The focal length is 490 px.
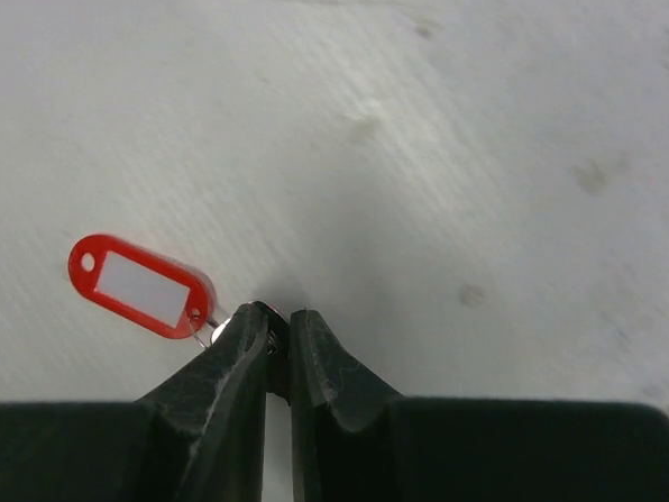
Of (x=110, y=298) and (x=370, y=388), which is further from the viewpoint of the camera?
(x=110, y=298)

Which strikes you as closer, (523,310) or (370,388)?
(370,388)

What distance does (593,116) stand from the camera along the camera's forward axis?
13.3cm

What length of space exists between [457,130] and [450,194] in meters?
0.017

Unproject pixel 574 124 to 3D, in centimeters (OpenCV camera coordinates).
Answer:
(6.2, -3.3, 13.3)

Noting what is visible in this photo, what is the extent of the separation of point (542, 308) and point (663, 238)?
3.6 cm

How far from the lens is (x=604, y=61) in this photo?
0.131 meters

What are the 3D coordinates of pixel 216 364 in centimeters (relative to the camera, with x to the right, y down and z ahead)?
(-2.3, 2.2, 9.3)

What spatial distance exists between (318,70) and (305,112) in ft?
0.038

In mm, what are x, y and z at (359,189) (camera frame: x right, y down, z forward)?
(7, -17, 138)

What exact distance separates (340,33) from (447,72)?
1.19 inches

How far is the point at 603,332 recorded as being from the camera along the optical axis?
0.465ft

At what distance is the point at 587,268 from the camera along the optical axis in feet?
0.456

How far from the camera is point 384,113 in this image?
0.440 ft

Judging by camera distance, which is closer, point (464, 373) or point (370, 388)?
point (370, 388)

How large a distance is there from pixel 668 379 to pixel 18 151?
199 millimetres

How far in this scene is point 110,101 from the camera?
135mm

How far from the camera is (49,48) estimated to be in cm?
13.4

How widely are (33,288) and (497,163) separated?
14.3cm

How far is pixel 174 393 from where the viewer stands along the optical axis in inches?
3.04

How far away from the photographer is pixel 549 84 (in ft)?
0.433
